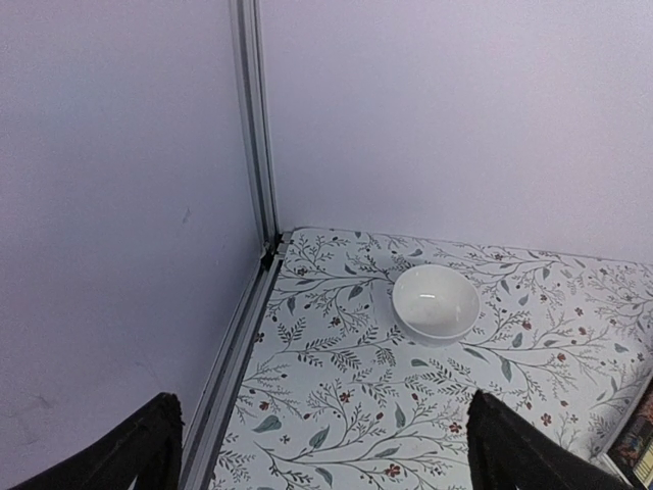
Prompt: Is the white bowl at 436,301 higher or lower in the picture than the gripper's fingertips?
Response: higher

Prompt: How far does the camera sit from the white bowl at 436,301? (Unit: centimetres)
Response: 45.7

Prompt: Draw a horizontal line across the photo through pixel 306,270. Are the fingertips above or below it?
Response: below

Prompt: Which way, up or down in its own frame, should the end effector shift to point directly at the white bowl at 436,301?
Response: down

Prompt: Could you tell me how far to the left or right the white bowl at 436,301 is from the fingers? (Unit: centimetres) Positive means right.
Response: 15.4

